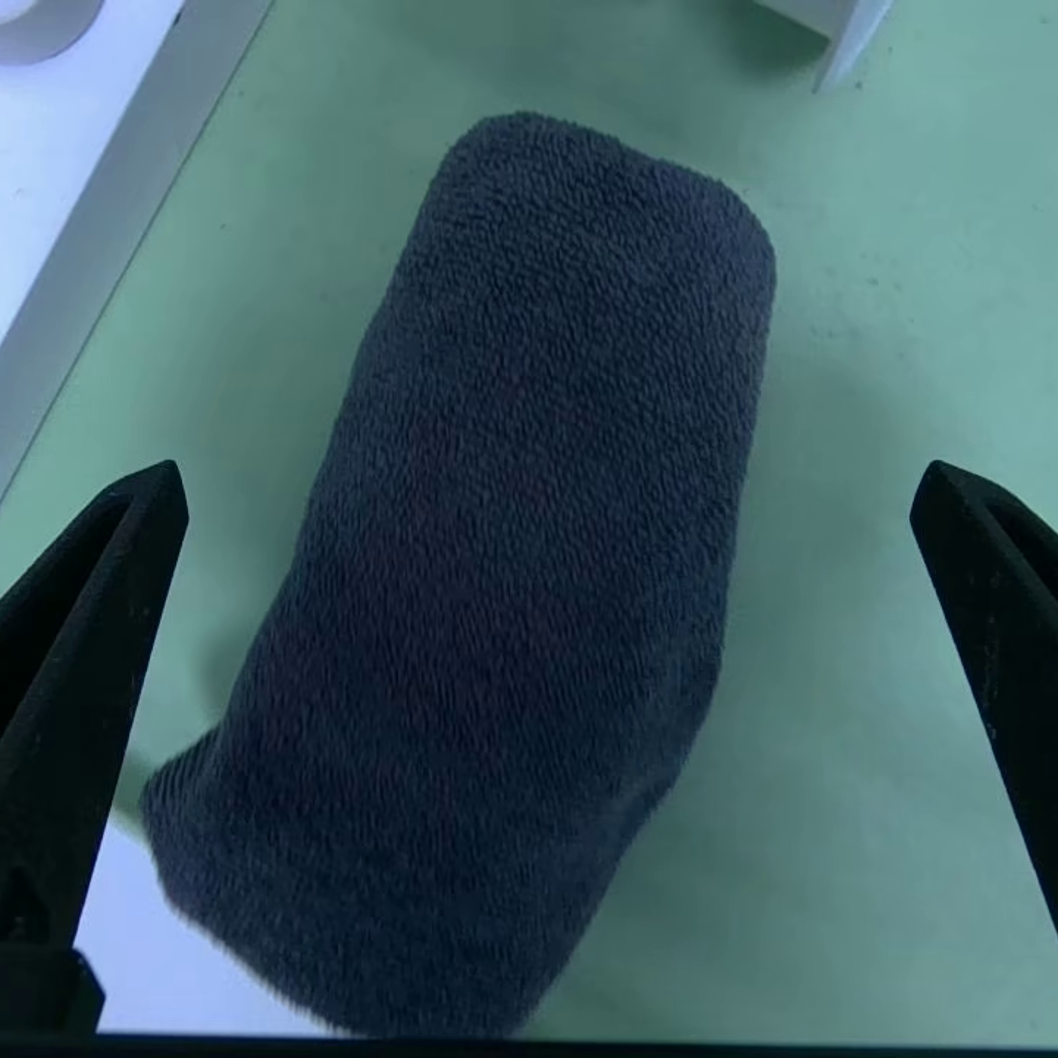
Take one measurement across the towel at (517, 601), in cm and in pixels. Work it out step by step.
True span ≈ 6.4 cm
Edges: (308, 502), (713, 694)
Span in the image = √((713 − 308)² + (694 − 502)²) = 448 px
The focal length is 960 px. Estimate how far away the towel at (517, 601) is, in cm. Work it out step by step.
Depth = focal length × true span / span in the image = 960 × 6.4 / 448 = 13.7 cm
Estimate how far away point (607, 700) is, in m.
0.127
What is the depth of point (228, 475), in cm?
18.3
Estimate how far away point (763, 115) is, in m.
0.174
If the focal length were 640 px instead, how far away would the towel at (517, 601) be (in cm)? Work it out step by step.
Depth = focal length × true span / span in the image = 640 × 6.4 / 448 = 9.1 cm
